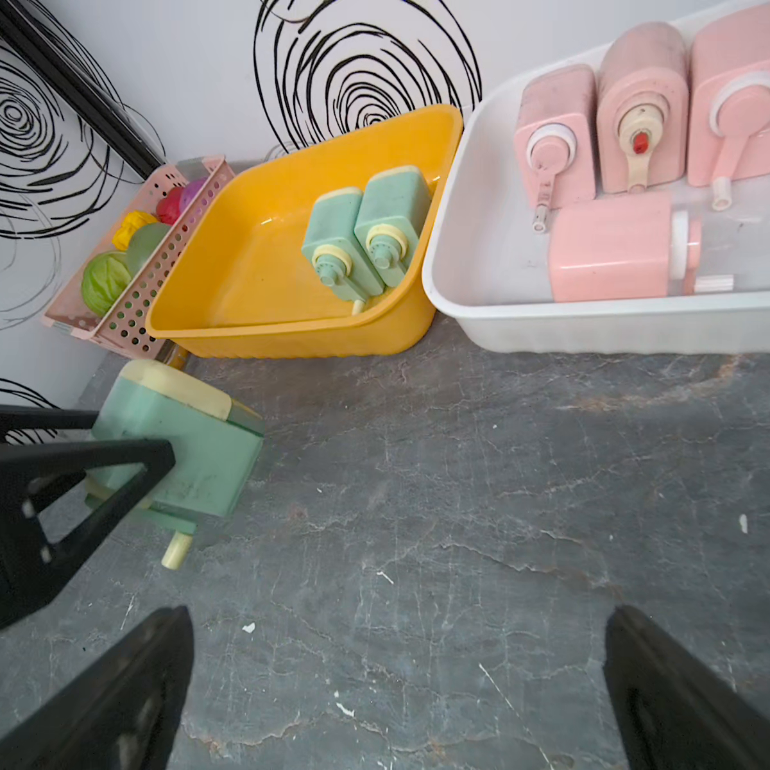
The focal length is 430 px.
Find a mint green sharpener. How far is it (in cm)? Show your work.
Location: (393, 210)
Endpoints: (375, 267), (408, 165)
Apparent size = √((408 − 375)² + (267 − 165)²) = 107 px
Actual size ≈ 8.6 cm
Distance = focal length × actual size / apparent size = 430 × 8.6 / 107 = 34.6 cm
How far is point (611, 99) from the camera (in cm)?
29.5
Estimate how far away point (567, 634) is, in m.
0.232
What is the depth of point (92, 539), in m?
0.194
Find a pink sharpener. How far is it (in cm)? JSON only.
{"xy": [749, 57], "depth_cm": 25.7}
